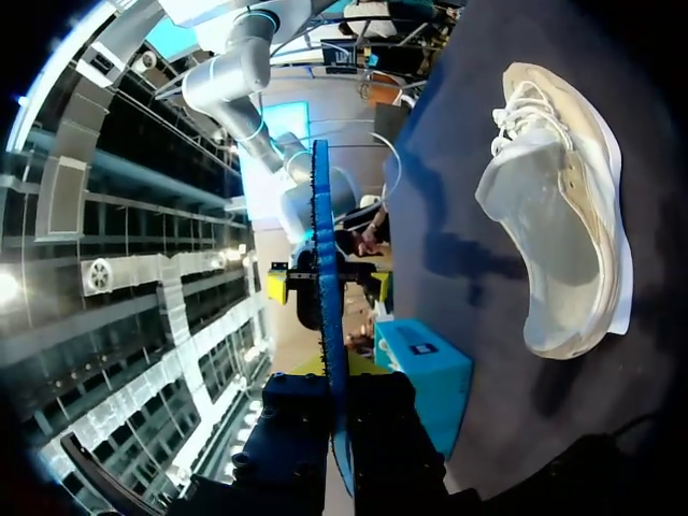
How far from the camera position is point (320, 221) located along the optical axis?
0.083 m

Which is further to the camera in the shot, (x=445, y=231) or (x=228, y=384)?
(x=228, y=384)

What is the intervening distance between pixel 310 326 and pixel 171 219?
19.290 ft

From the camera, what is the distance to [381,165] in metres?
2.116

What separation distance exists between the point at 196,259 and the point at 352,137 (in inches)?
185.85

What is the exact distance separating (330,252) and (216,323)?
612.9 centimetres

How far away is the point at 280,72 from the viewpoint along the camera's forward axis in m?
1.420

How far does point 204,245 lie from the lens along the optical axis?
5.481 meters

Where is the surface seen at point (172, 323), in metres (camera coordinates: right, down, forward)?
(-3.539, 1.244, 3.680)

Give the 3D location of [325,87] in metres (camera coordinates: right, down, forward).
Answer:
(-0.166, -1.779, 1.791)

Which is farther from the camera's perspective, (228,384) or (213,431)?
(228,384)

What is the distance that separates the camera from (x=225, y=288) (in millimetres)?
6128

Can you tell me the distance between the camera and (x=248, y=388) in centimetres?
602.0

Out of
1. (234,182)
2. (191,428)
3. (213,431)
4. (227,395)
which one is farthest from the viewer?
(234,182)

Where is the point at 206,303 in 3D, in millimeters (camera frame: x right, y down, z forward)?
(-3611, 1075, 5276)

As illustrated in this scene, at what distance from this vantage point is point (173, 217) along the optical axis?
441.2cm

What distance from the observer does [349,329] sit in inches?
101.19

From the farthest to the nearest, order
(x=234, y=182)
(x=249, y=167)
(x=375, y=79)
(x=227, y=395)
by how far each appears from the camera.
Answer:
1. (x=234, y=182)
2. (x=227, y=395)
3. (x=249, y=167)
4. (x=375, y=79)

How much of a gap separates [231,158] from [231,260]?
128.11 inches

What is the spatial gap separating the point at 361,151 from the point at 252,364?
7078 mm

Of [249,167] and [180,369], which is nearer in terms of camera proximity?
[249,167]

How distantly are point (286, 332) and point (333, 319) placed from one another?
2.777 meters

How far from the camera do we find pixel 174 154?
13.127ft
